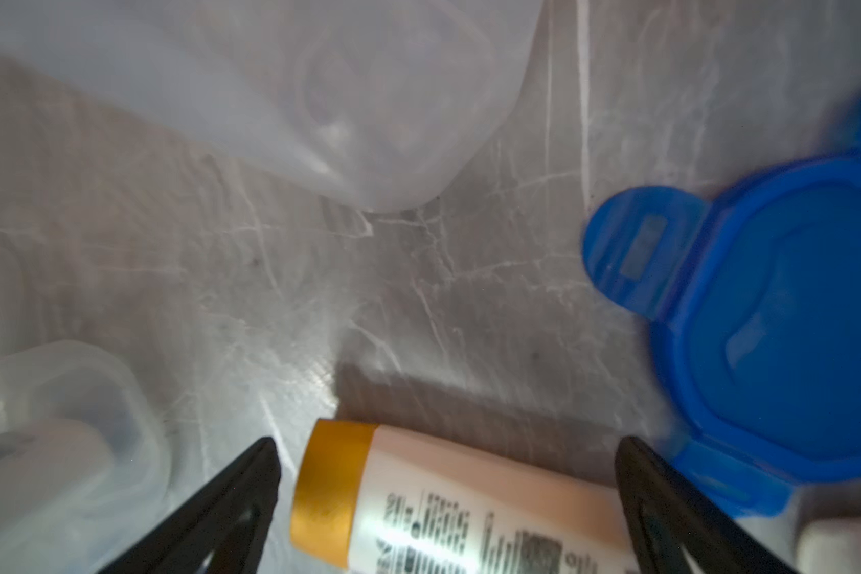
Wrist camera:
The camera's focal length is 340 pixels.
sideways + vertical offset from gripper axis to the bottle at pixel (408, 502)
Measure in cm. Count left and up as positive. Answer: [1.1, -1.0]
